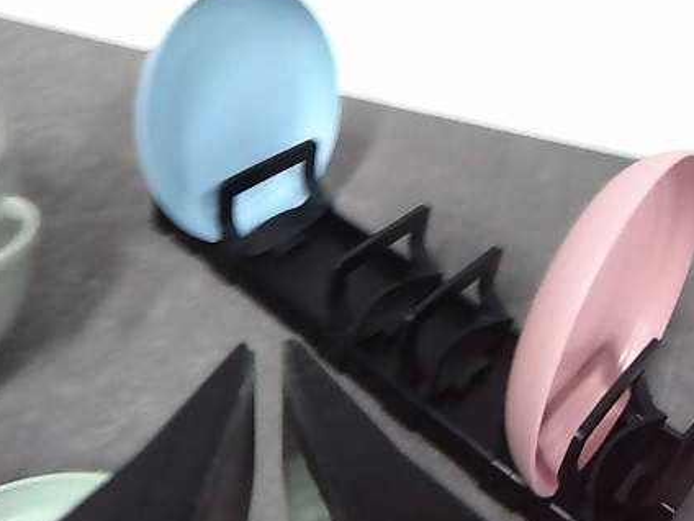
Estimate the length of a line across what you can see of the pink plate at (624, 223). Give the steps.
Physical size ≈ 17.8 cm
Opposite edges: (520, 471), (679, 153)
Size in pixels = sqrt((679 - 520)^2 + (471 - 153)^2) = 356 px
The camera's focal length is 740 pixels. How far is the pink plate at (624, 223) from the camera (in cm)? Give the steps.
Distance = focal length * physical size / size in pixels = 740 * 17.8 / 356 = 37.0 cm
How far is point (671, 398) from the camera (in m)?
0.506
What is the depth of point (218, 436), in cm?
9.2
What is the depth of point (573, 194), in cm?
69.5
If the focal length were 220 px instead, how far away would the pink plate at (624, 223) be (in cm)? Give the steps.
Distance = focal length * physical size / size in pixels = 220 * 17.8 / 356 = 11.0 cm
